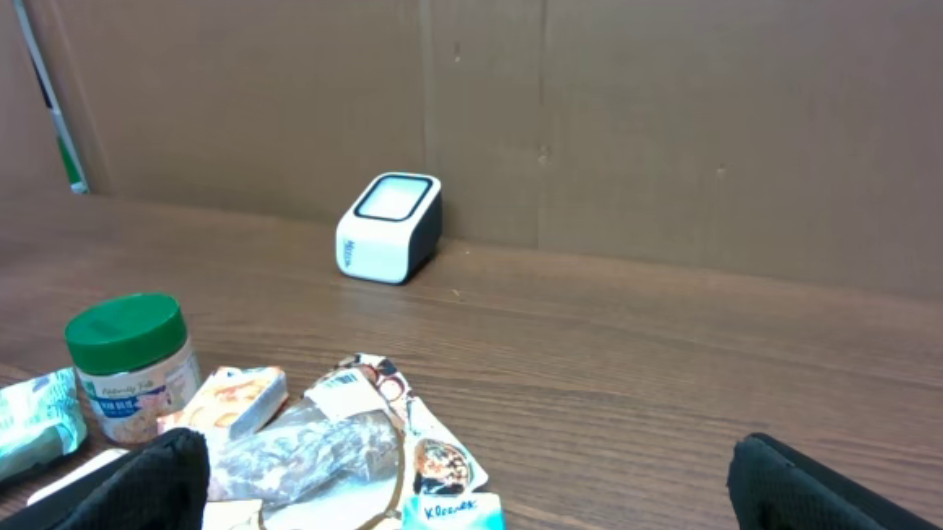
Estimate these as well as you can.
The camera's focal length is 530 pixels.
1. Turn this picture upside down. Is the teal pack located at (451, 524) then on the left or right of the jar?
Left
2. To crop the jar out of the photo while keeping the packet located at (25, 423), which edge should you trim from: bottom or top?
Top
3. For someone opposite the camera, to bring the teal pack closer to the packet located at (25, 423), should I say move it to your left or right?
Right
